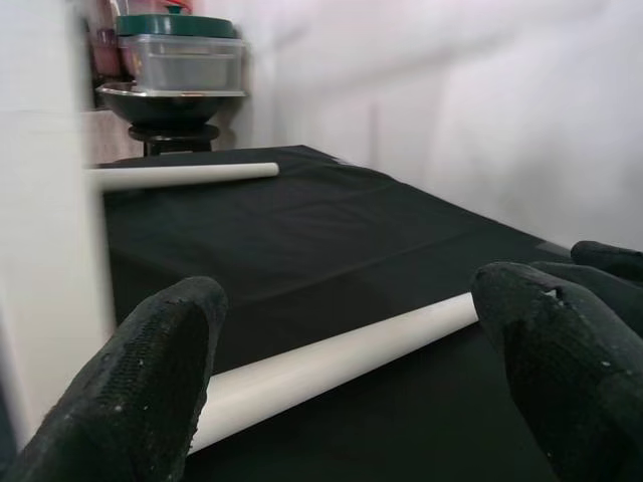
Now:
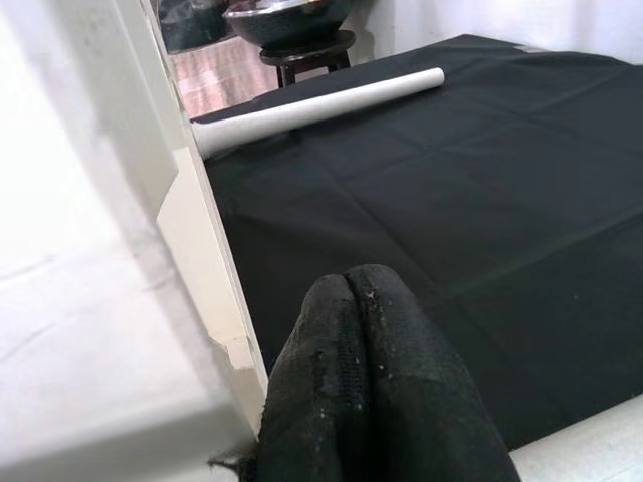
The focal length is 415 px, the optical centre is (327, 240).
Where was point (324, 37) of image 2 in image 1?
[191, 127]
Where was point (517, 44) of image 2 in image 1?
[334, 157]
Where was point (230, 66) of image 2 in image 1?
[96, 133]
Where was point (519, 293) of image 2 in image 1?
[295, 301]
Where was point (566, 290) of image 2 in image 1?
[323, 300]
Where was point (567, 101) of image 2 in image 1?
[356, 197]
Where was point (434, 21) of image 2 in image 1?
[282, 132]
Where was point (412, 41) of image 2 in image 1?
[265, 143]
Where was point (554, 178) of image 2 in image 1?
[335, 240]
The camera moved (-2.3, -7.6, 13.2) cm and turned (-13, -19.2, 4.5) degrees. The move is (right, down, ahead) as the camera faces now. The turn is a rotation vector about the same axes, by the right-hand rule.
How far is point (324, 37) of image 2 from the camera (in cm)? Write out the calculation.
Same point in image 1: (191, 127)
Lens distortion: small
Without the rotation = (191, 127) rotated by (13, 19.2, -4.5) degrees = (317, 33)
Disparity in x = 317 − 324 = -7 px, too small to triangulate
Depth by eye ≈ 109.3 cm
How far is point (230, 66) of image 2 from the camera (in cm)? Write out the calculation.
Same point in image 1: (96, 133)
Lens distortion: small
Without the rotation = (96, 133) rotated by (13, 19.2, -4.5) degrees = (234, 58)
Disparity in y = 58 − 66 = -8 px, too small to triangulate
Depth by eye ≈ 131.5 cm
